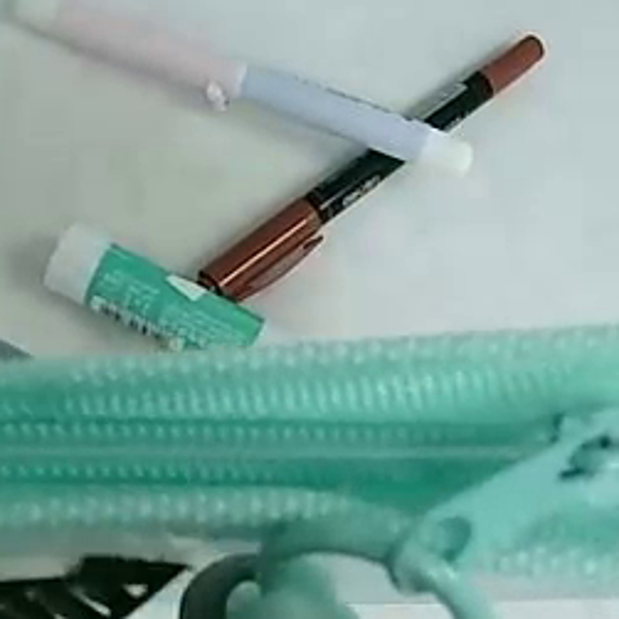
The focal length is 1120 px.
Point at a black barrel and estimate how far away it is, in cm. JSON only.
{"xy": [378, 171], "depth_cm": 33.7}
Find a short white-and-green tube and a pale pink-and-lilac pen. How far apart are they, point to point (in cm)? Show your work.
Short white-and-green tube: at (149, 294), depth ≈ 30.6 cm
Pale pink-and-lilac pen: at (230, 82), depth ≈ 32.8 cm
Offset across the image ≈ 6.9 cm
Depth offset = 32.8 - 30.6 = 2.2 cm
Distance = √(offset across the image² + depth offset²) = √(6.9² + 2.2²) = 7.2 cm
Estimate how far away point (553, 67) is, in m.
0.36
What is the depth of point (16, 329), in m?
0.31
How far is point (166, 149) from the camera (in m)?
0.33
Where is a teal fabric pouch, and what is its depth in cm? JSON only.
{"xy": [196, 469], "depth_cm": 13.0}
